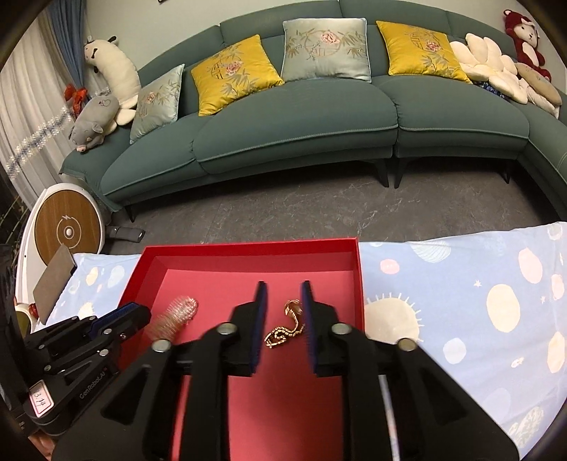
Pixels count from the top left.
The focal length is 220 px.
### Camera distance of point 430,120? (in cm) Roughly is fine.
Approx. 50 centimeters.

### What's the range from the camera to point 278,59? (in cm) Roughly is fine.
Approx. 84 centimeters.

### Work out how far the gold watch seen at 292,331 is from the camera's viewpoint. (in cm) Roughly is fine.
Approx. 17 centimeters.

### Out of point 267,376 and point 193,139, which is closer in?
Point 267,376.

